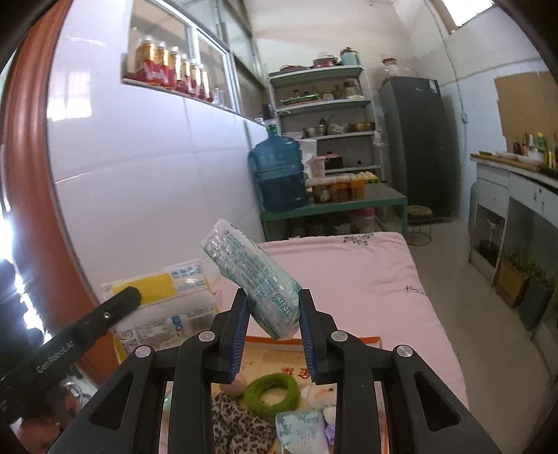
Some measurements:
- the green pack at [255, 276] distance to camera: 11.7 centimetres
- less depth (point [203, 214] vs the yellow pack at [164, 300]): the yellow pack at [164, 300]
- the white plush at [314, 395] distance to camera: 19.9 centimetres
